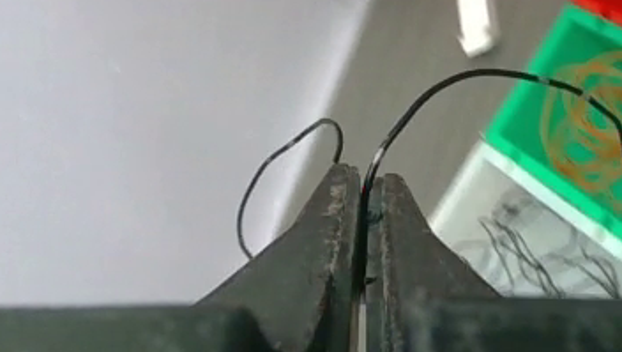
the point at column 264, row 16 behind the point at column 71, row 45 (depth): 0.10 m
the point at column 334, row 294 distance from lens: 0.09 m
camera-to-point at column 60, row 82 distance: 0.68 m
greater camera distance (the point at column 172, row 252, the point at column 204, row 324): the point at column 172, row 252
